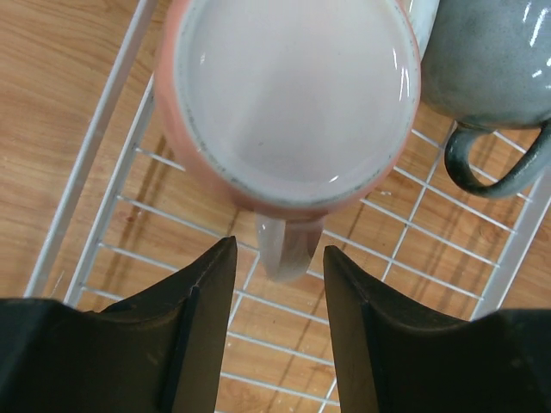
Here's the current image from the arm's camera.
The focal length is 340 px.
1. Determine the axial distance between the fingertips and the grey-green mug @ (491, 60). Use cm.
5.4cm.
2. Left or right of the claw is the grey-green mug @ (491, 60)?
That's right.
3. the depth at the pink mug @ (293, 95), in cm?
Roughly 9.3cm.
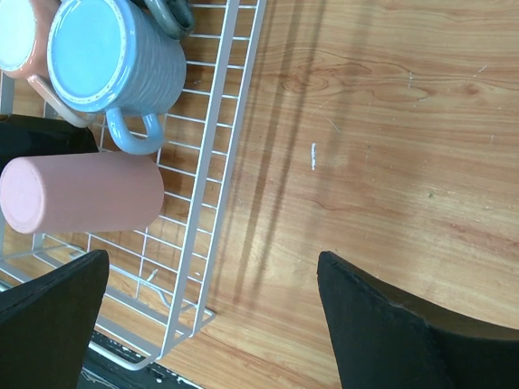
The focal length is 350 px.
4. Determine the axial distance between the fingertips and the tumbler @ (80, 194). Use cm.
11.8cm.
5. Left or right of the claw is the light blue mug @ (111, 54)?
That's left.
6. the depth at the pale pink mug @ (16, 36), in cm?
Roughly 31.6cm.
